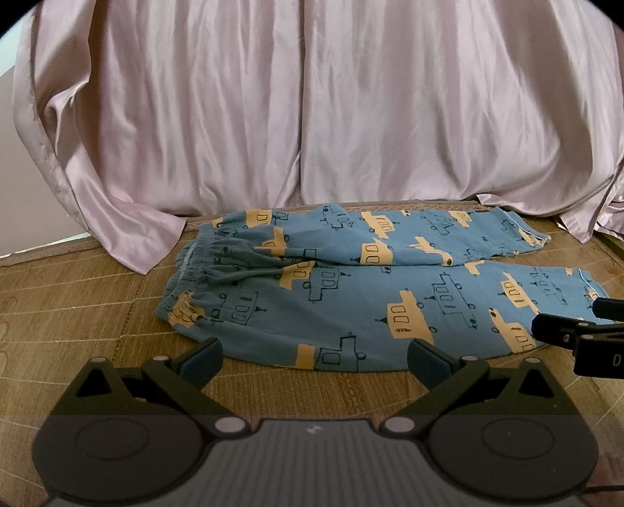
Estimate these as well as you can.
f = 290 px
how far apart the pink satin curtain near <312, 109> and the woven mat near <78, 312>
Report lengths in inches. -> 19.7 in
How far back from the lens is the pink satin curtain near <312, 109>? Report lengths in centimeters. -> 44.7 cm
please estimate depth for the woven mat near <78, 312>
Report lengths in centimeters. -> 33.4 cm
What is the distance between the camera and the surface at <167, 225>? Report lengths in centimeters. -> 45.0 cm
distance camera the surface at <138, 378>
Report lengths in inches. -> 3.1 in
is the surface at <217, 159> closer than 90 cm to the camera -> yep
